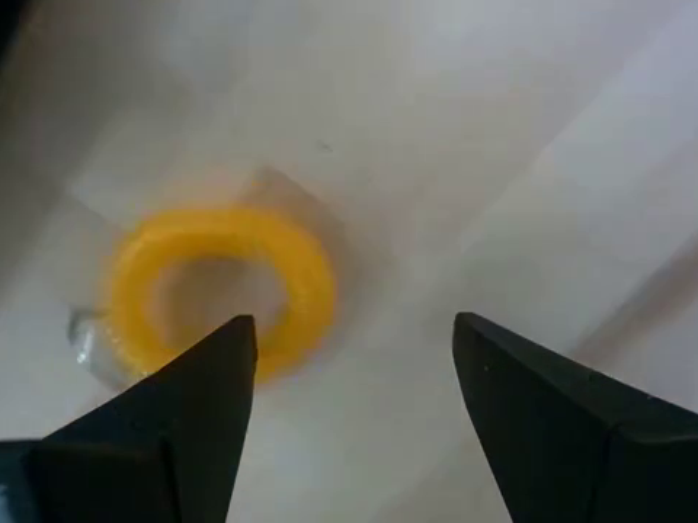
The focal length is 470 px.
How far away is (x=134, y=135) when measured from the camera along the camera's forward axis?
9.5cm

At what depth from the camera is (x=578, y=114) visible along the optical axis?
0.323 ft

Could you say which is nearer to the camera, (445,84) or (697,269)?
(445,84)

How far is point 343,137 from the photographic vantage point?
9.8 centimetres

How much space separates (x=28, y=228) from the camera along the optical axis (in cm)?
10.2

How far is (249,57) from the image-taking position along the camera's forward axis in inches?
3.55

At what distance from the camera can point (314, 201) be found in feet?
0.337

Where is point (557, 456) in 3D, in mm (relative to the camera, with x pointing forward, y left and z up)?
(71, -31, -29)

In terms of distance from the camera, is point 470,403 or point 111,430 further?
point 470,403

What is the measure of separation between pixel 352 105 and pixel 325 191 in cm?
1.9

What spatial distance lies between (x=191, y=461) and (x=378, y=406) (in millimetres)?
71

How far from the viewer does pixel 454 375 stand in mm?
124

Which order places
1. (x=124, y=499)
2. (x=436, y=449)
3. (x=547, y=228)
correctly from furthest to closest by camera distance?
(x=436, y=449) → (x=547, y=228) → (x=124, y=499)

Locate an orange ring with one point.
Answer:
(221, 308)

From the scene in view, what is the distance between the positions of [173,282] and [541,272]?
0.086m

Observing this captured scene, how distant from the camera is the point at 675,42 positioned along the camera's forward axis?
94mm

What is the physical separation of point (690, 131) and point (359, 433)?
0.105m

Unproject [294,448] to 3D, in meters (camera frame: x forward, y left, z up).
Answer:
(0.132, 0.016, -0.053)
